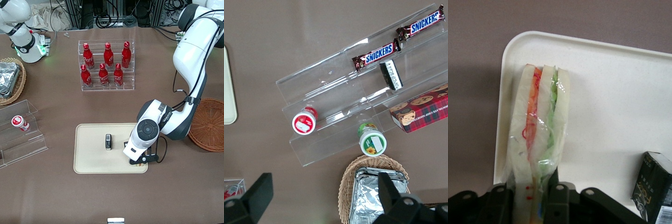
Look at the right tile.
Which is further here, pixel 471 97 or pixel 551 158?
pixel 471 97

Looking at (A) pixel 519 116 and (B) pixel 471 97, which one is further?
(B) pixel 471 97

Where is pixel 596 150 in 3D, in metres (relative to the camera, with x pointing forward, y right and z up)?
(0.232, 0.046, -0.050)

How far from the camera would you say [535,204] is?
122 millimetres

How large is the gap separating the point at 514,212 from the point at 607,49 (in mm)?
184

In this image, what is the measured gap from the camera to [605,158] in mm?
235

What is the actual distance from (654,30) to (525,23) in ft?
0.477

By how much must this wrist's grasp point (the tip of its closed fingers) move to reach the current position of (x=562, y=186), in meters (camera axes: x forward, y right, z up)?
(-0.045, 0.015, 0.006)

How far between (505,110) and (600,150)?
0.423ft

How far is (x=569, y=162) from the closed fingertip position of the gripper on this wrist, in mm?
77

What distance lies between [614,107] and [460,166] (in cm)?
21.2

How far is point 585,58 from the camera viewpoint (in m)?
0.208

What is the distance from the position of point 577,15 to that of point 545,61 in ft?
0.197

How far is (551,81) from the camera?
0.587 feet

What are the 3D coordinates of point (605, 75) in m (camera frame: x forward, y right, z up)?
(0.213, 0.053, 0.043)

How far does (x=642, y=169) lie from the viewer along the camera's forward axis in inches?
8.97

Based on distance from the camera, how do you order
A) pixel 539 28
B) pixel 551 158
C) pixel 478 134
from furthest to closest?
pixel 478 134
pixel 539 28
pixel 551 158

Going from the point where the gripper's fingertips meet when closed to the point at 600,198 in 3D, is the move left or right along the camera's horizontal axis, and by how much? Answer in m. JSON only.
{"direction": "right", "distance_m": 0.037}

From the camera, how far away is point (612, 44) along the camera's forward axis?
203 millimetres

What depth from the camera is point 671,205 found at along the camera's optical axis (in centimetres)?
18.4

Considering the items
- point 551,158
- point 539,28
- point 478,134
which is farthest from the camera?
point 478,134

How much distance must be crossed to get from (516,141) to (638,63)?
164 millimetres

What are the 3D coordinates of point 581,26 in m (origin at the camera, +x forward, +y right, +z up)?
(0.202, 0.024, 0.095)

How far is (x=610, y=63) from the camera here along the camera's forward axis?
0.210 metres

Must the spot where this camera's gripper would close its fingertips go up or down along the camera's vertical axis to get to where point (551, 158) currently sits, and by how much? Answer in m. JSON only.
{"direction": "up", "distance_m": 0.018}

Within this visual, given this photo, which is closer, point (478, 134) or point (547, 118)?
point (547, 118)

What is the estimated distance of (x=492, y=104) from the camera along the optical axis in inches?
8.60
